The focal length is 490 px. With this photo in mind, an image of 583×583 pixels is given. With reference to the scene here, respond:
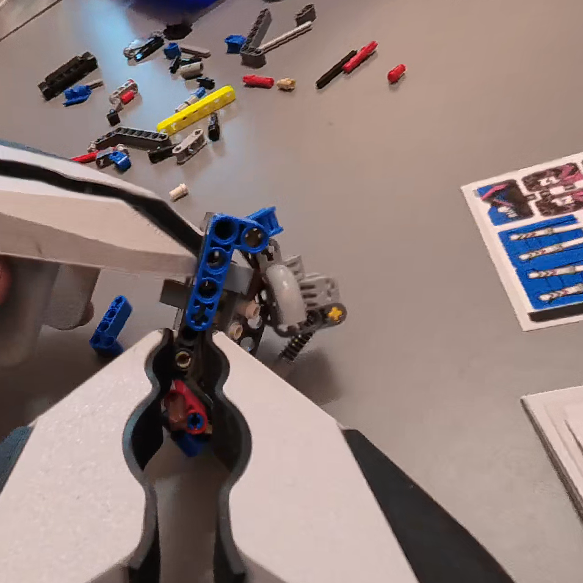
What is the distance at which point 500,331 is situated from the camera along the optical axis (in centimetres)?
18.8

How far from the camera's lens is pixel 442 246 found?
220mm

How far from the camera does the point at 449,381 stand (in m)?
0.18

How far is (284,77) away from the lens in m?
0.35

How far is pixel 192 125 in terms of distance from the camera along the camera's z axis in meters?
0.34

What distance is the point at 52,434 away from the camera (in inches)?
3.22

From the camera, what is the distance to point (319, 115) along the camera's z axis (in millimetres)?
307

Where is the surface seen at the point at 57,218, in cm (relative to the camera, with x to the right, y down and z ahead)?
(-6.1, -1.9, 12.2)

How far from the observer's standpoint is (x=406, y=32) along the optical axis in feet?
1.11

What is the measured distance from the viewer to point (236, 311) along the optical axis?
14.7 centimetres

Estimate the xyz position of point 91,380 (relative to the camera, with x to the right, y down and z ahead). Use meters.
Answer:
(-0.044, 0.019, 0.098)
